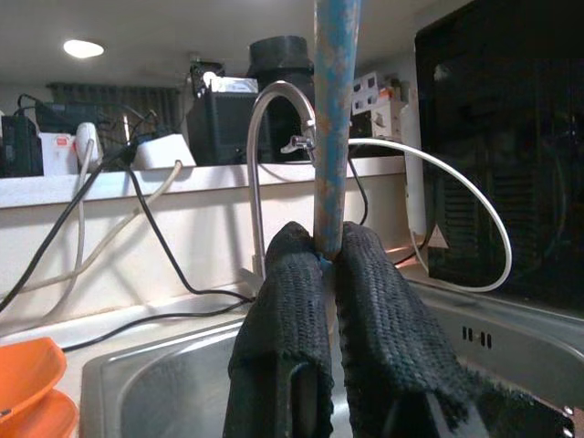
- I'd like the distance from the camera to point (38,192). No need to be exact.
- Approximately 45 cm.
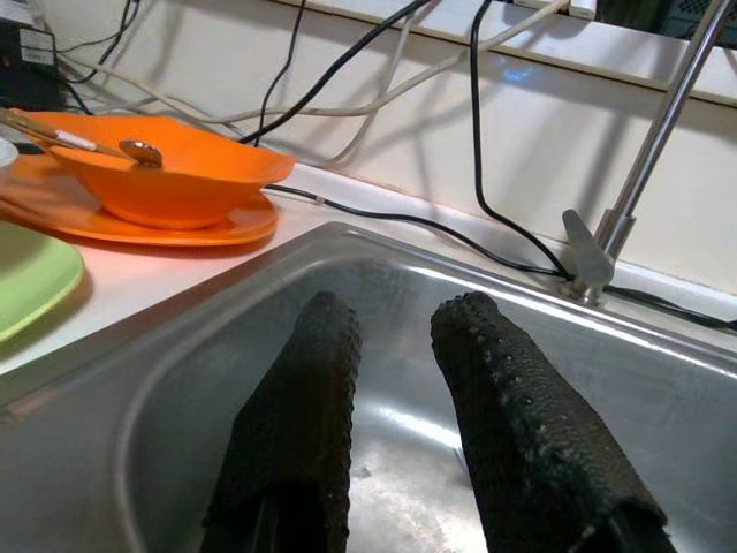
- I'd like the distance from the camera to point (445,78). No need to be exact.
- Approximately 48 cm.
